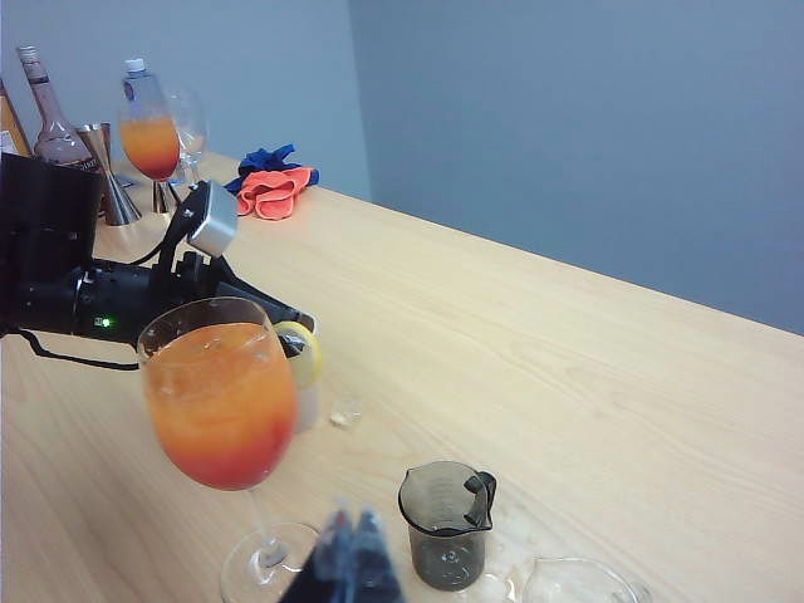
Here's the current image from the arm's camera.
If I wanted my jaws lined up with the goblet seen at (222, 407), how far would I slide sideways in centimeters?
Approximately 8.5 centimetres to the left.
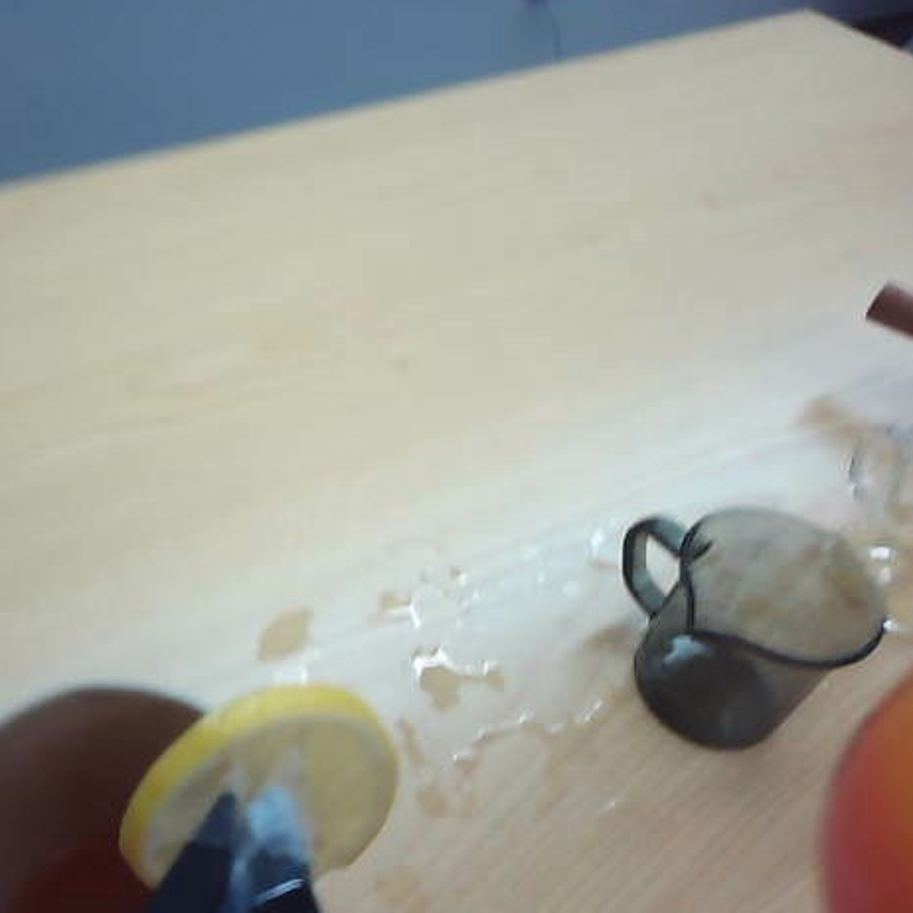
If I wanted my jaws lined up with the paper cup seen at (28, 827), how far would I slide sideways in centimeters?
Approximately 5.9 centimetres to the left.
